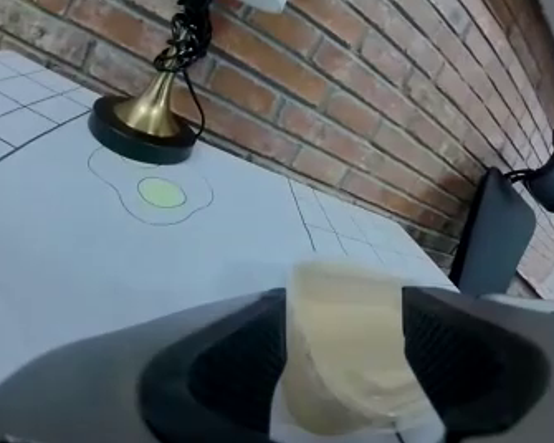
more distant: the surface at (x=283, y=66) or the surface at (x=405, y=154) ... the surface at (x=405, y=154)
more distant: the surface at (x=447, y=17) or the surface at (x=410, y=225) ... the surface at (x=410, y=225)
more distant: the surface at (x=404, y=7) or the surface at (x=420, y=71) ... the surface at (x=420, y=71)
